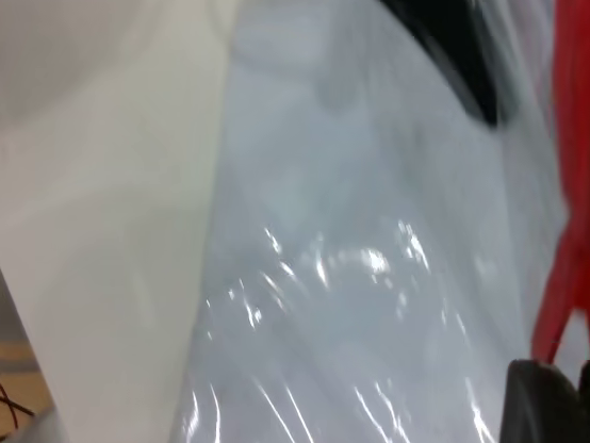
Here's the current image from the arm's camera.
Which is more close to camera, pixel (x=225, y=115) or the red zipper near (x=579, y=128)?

the red zipper near (x=579, y=128)

